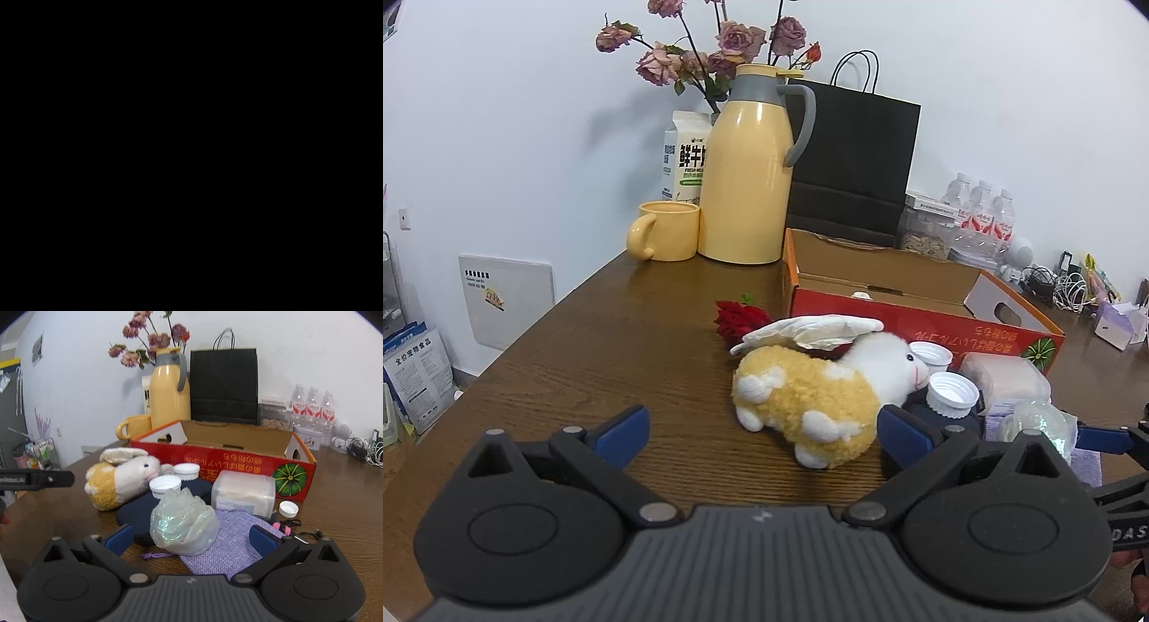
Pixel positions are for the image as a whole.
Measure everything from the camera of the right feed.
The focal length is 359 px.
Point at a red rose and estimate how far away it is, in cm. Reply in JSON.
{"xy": [739, 318], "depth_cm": 29.8}
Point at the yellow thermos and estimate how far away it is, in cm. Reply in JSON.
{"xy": [748, 167], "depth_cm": 47.0}
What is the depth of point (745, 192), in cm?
48.5
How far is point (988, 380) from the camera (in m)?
0.27
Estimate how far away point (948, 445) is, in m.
0.08
